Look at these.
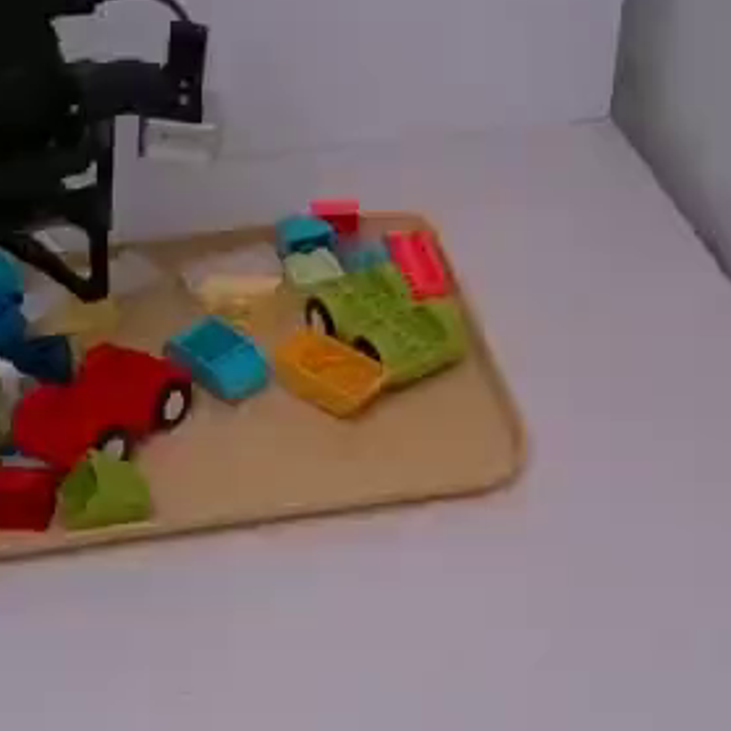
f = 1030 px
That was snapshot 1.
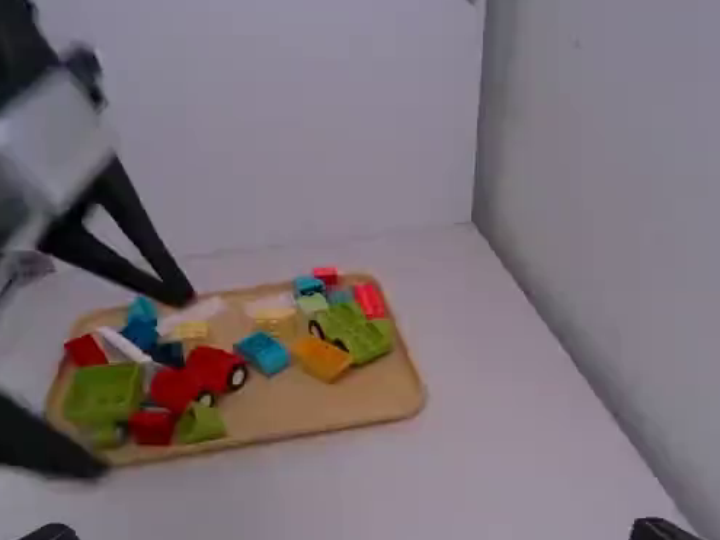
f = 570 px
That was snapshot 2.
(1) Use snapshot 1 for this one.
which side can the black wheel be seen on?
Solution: left
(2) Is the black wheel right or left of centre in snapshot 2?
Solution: left
